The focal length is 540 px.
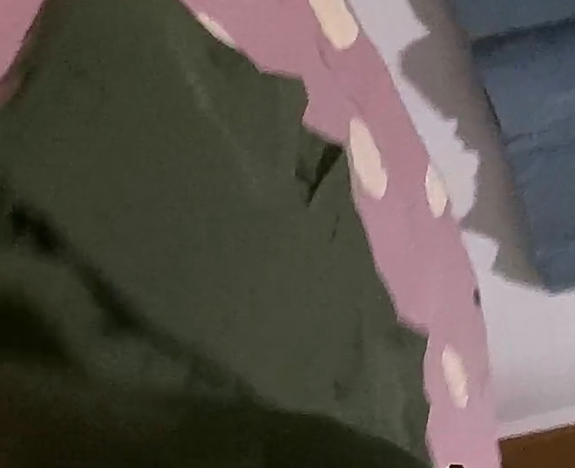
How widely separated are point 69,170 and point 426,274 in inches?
24.88

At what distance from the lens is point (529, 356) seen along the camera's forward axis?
179.2 centimetres

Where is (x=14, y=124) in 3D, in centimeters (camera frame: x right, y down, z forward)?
(-10.5, -4.6, 18.4)

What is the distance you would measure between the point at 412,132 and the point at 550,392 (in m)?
1.721

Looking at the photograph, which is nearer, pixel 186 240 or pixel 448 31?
pixel 186 240

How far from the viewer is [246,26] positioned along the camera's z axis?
0.442m

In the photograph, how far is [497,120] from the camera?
0.932m

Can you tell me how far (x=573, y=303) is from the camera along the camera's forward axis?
151.7cm

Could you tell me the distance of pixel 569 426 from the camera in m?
2.165

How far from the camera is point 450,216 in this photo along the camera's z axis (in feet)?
3.134

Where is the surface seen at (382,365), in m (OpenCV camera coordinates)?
(0.082, 0.114, 0.453)

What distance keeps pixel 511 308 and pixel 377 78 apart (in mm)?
1107

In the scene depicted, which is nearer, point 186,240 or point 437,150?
point 186,240

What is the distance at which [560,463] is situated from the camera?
207.7cm

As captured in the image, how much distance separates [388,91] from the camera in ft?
2.496

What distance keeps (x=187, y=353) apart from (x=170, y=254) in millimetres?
46

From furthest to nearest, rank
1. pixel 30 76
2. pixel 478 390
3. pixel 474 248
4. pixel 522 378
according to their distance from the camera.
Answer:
pixel 522 378 → pixel 474 248 → pixel 478 390 → pixel 30 76

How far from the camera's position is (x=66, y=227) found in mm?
195

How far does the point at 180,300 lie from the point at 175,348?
22 mm

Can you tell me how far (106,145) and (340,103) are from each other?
41.7 cm

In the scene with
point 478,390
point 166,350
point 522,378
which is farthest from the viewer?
point 522,378

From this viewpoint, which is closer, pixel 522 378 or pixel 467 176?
pixel 467 176

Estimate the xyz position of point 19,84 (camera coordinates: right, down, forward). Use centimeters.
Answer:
(-11.3, -6.6, 19.9)
